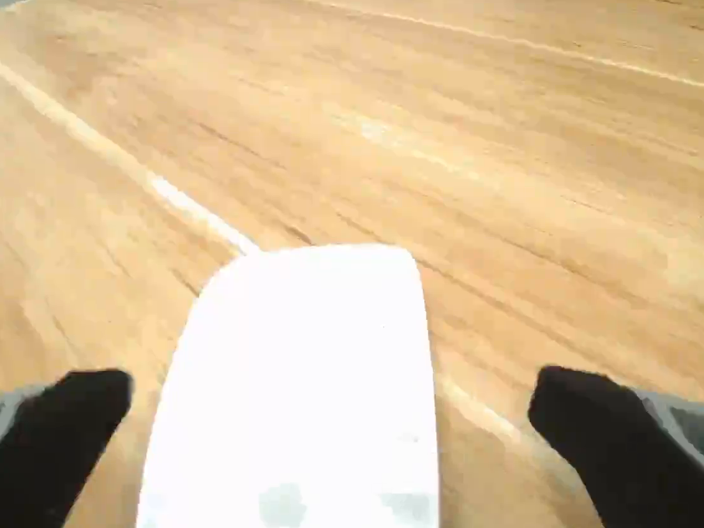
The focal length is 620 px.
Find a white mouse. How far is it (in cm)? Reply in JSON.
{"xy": [286, 505], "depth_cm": 10.7}
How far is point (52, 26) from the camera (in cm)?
49.5
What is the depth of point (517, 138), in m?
0.24
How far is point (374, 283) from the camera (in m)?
0.15
